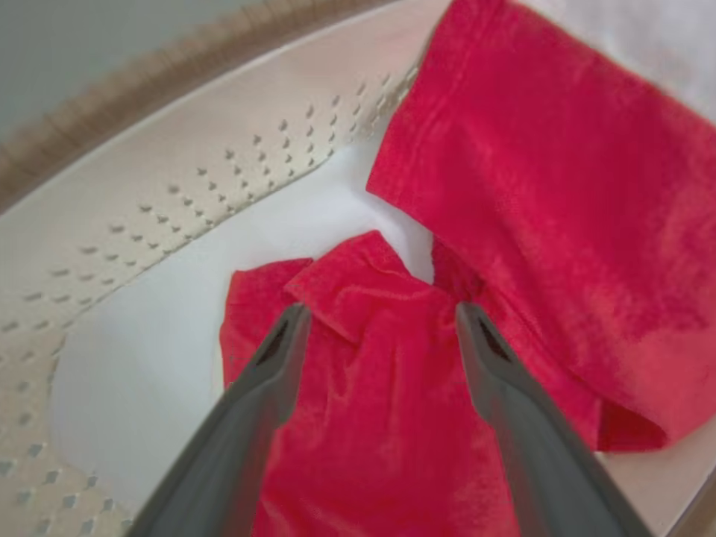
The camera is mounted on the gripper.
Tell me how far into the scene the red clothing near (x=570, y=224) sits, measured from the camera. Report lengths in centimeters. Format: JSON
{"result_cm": 13.8}
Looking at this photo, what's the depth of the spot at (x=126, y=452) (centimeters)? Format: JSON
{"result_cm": 18.1}
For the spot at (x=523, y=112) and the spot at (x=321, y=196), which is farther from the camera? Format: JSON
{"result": "spot at (x=321, y=196)"}
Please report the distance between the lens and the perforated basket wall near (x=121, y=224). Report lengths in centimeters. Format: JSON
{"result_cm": 15.2}
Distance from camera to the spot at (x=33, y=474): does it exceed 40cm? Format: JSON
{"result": false}
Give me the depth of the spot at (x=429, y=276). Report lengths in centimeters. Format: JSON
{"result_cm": 20.6}
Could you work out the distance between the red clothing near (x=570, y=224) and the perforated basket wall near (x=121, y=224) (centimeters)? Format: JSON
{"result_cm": 17.9}
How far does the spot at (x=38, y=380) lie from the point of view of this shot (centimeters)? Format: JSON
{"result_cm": 16.3}
